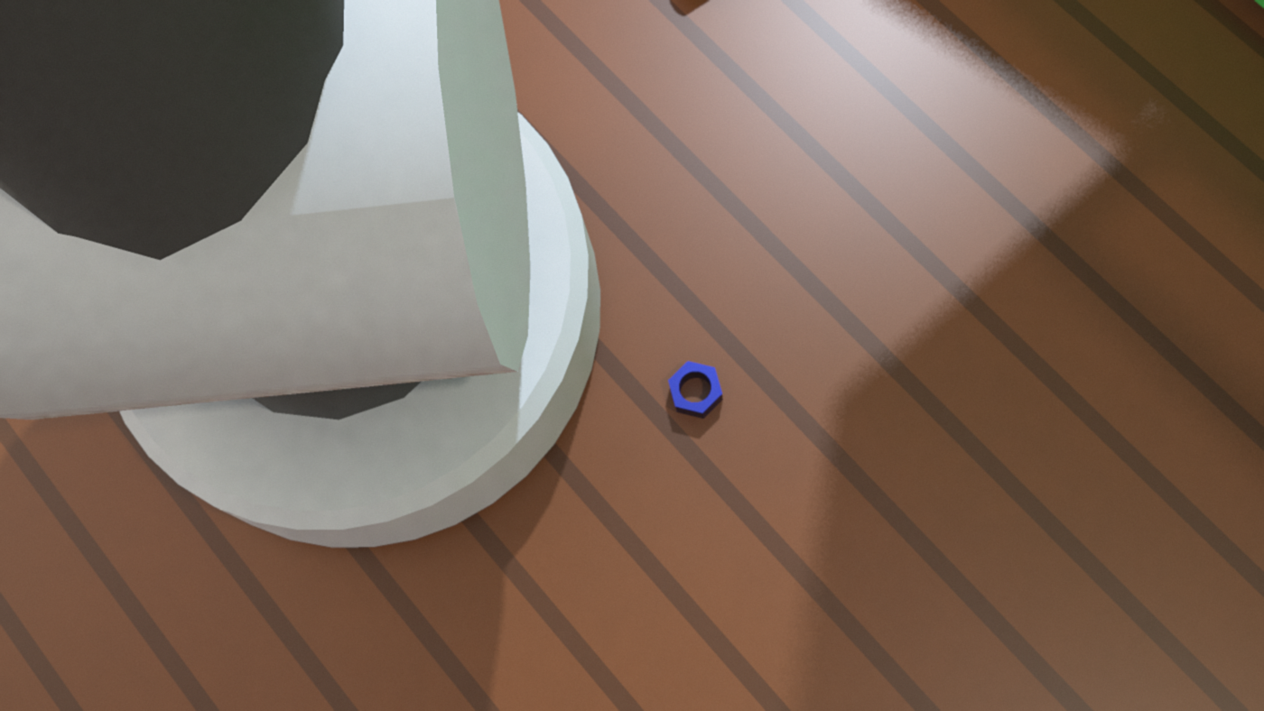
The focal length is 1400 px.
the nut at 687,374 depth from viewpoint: 0.37 meters
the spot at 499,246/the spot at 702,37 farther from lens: The spot at 702,37
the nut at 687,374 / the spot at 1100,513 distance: 0.11 meters
